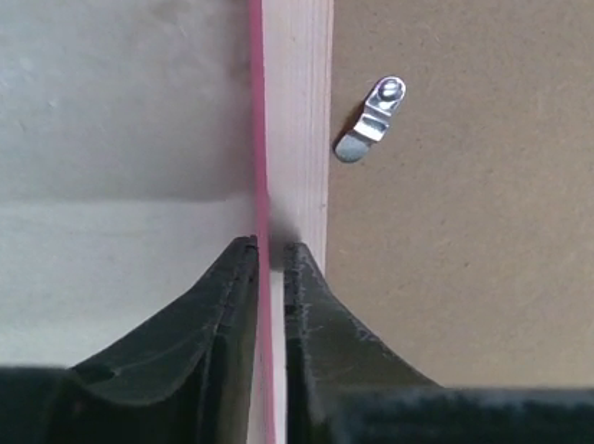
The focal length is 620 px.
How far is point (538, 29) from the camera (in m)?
0.154
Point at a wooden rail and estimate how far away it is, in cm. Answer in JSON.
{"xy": [295, 17], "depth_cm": 13.7}
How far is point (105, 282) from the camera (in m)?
0.166
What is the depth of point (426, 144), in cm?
16.5
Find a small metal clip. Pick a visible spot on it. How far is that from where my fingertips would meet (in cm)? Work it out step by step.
Where the fingertips would meet: at (271, 253), depth ≈ 14.8 cm
Small metal clip: at (374, 122), depth ≈ 15.7 cm
Ahead = object depth − fingertip depth = 15.7 − 14.8 = 0.9 cm
Right of the fingertips ≈ 2.6 cm
Down from the fingertips ≈ -3.2 cm
Total distance = √(ahead² + right² + down²) = √(0.9² + 2.6² + (-3.2)²) = 4.2 cm
